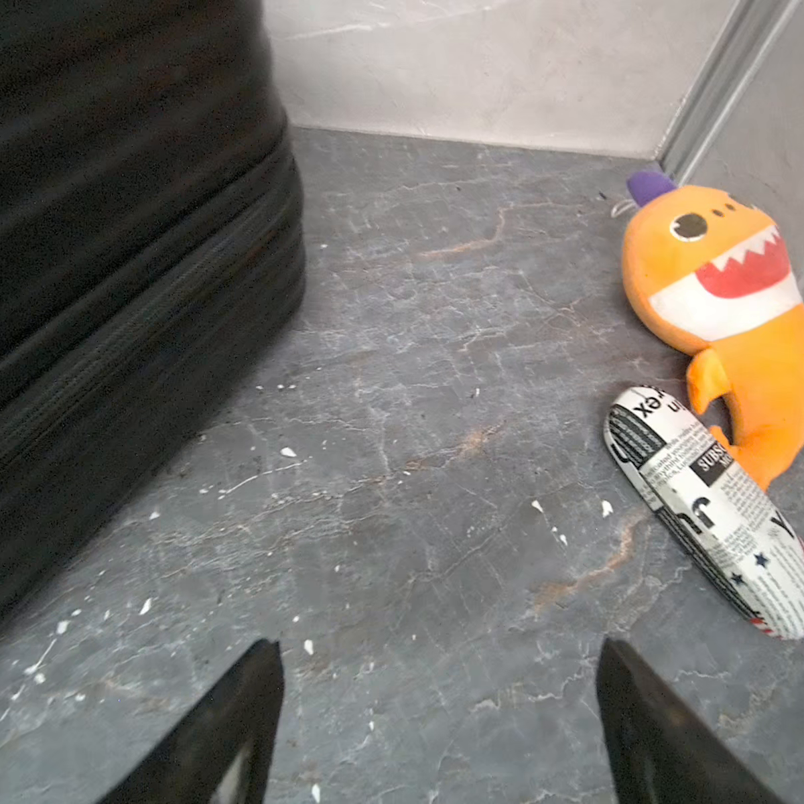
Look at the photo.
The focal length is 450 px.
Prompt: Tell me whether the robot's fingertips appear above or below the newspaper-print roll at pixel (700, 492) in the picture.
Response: In the picture, the robot's fingertips are below the newspaper-print roll at pixel (700, 492).

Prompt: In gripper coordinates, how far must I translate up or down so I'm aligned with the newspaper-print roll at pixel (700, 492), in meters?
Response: The gripper should go 0.077m down.

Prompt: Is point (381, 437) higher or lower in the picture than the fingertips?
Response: Point (381, 437) is higher in the picture.

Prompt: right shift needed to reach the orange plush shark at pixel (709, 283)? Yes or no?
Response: Yes

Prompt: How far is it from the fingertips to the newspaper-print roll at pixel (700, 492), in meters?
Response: Close to 0.228m.

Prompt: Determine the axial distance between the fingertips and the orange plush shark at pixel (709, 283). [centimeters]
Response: Roughly 25.2cm ahead of the tips.

